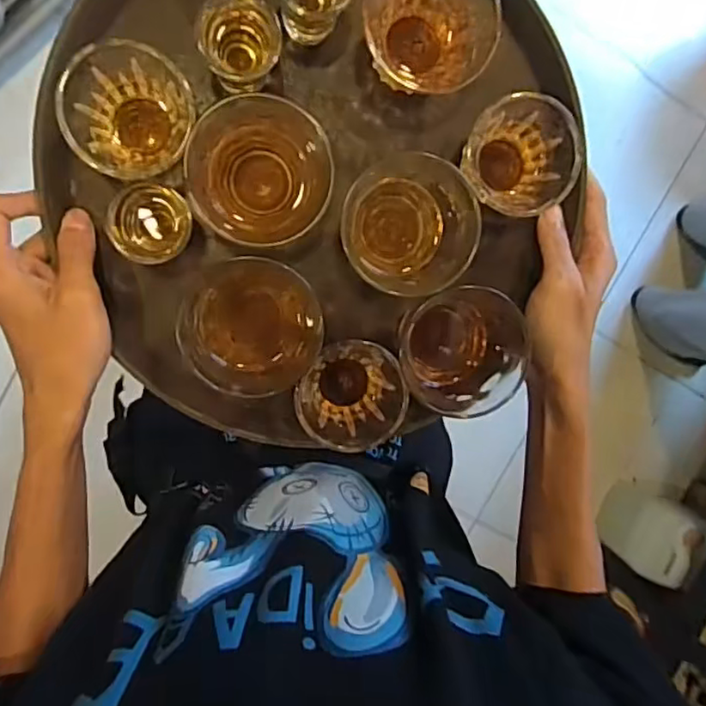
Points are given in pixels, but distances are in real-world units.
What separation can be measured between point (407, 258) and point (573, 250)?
0.370 feet

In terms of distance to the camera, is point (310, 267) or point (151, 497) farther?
point (151, 497)

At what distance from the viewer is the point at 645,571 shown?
1.48 m

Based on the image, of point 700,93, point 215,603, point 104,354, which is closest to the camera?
point 215,603

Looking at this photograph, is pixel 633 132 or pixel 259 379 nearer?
pixel 259 379

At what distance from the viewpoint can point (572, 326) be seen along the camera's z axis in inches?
15.55

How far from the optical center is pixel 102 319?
369 millimetres

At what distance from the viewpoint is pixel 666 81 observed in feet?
4.86

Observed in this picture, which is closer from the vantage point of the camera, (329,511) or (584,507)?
(329,511)

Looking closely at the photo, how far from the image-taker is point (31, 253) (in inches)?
14.80

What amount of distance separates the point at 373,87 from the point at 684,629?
1.44 m

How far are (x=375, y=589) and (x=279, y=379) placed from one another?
14.0cm

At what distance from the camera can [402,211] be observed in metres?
0.40

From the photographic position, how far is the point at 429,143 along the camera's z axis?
410mm

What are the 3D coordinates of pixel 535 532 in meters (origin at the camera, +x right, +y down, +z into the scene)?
(0.138, 0.136, 0.456)

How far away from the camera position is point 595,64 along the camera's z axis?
151.1cm

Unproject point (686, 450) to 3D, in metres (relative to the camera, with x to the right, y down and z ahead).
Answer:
(0.930, 0.271, 1.677)

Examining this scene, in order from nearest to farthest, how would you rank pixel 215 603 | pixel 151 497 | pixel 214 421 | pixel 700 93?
1. pixel 215 603
2. pixel 214 421
3. pixel 151 497
4. pixel 700 93

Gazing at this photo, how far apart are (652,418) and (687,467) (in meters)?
0.18

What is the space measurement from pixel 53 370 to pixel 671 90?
5.314 ft

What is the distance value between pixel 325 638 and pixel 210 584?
0.235 ft

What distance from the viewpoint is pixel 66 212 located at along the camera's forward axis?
37.7 cm

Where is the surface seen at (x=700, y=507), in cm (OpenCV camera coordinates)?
(97.6, 43.3, 169.0)
